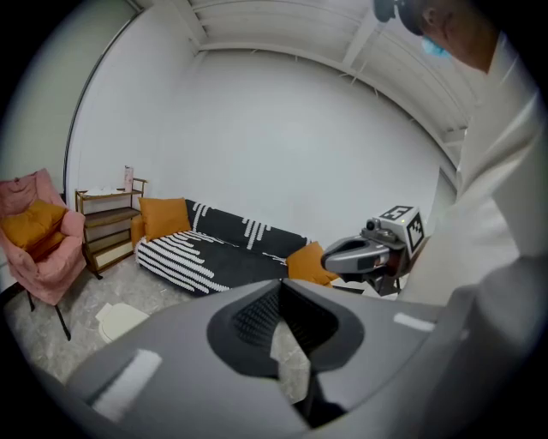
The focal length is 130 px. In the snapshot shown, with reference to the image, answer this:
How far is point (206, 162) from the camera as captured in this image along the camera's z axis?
123.1 cm

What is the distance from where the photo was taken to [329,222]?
1379mm

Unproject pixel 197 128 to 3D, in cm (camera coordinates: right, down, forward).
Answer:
(-90.8, -103.2, 114.6)

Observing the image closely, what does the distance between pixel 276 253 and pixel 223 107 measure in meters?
1.71

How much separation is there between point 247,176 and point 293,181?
0.48 m

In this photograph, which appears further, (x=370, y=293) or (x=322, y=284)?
(x=370, y=293)

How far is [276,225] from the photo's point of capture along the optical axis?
1.38 metres

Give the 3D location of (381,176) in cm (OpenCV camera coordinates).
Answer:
(124.2, -51.7, 126.3)

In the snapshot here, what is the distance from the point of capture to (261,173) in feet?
4.17

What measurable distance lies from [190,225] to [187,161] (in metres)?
0.72

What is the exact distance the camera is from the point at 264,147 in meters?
1.22

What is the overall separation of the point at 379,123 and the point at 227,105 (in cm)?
180.7

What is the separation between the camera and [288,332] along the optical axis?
90.5 centimetres

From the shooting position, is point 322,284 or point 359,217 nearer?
point 322,284

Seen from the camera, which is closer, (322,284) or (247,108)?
(322,284)

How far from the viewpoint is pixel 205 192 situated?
1298 mm

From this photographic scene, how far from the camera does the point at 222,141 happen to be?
118.9 centimetres
